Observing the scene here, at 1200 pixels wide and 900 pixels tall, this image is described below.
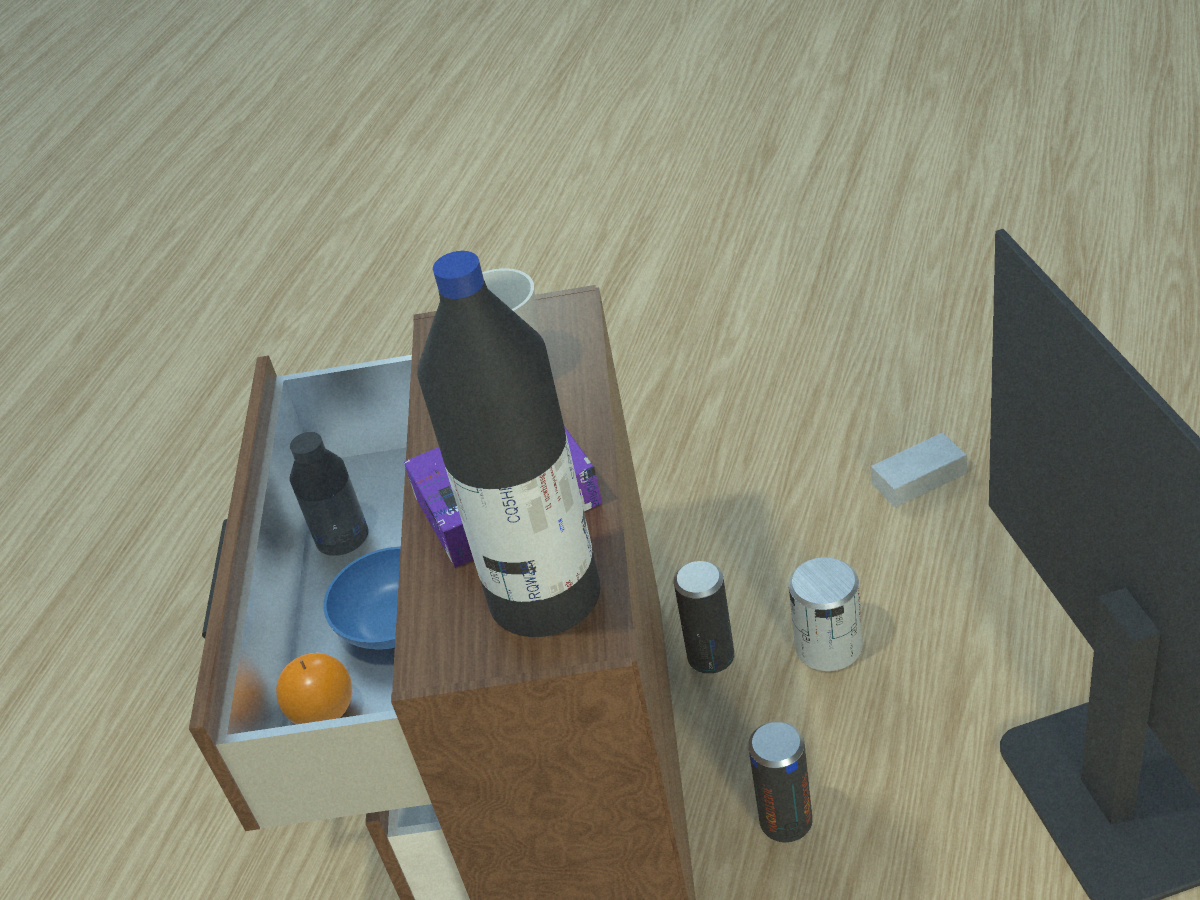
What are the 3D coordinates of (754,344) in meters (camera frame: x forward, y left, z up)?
(2.064, -0.214, 0.146)

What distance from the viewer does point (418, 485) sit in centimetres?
120.1

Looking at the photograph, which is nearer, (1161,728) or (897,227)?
(1161,728)

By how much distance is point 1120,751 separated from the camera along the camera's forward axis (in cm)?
134.9

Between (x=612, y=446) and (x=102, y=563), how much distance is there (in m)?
0.957

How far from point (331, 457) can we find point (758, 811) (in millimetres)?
543

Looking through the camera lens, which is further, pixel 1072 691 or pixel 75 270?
pixel 75 270

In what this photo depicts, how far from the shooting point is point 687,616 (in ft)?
5.210

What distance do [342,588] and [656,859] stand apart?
0.374 m

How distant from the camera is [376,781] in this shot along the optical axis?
117.9 centimetres

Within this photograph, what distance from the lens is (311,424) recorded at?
1.505 m

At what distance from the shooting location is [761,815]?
4.801ft

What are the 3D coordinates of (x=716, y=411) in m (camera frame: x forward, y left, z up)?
(1.973, -0.154, 0.051)

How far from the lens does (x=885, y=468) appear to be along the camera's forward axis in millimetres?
1799

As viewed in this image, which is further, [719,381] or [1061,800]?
[719,381]

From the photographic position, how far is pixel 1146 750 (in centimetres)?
147.9

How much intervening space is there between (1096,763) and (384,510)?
726mm
